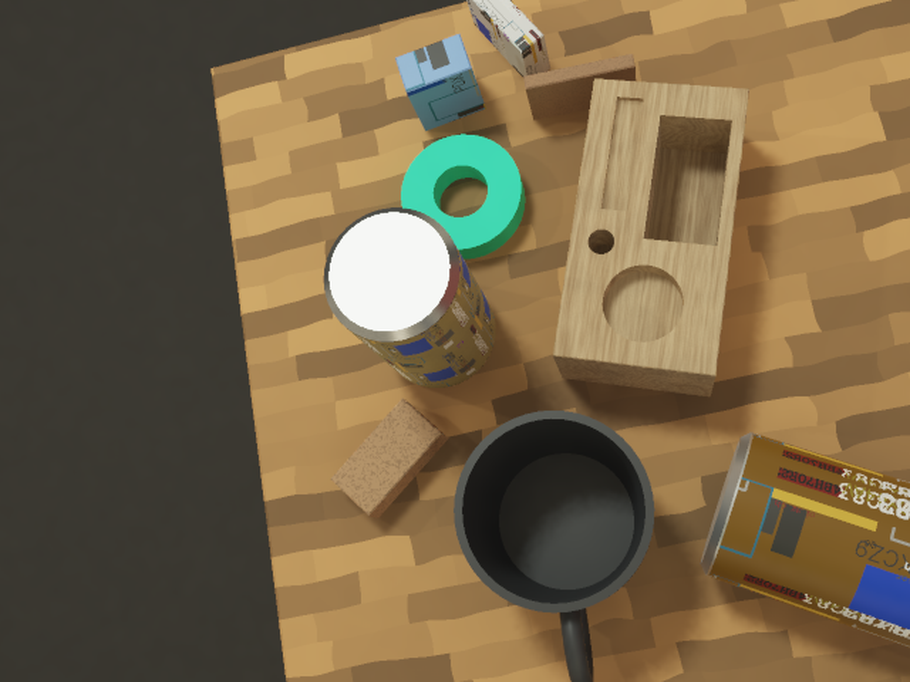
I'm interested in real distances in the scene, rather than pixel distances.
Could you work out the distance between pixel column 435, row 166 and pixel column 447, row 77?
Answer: about 5.2 cm
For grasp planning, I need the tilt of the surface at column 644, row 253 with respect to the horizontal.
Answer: about 0°
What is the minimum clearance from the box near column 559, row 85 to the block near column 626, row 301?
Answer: about 1.0 cm
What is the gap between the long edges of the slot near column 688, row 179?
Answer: about 3.7 cm
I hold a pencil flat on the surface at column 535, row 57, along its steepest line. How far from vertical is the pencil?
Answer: about 0°
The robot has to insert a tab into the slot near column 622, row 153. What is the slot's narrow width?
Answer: about 1.4 cm
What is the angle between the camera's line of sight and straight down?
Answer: about 17°
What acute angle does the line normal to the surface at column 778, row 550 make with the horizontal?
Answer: about 63°
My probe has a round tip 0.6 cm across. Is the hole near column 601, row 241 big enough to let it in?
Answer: yes
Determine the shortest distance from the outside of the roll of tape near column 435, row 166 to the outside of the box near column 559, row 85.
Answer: about 2.9 cm
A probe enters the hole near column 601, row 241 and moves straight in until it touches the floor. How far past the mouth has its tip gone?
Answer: about 2.5 cm
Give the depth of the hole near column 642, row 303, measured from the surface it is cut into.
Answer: about 1.2 cm
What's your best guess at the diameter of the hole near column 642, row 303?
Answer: about 4.0 cm
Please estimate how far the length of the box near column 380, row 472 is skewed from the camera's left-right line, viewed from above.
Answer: about 48°
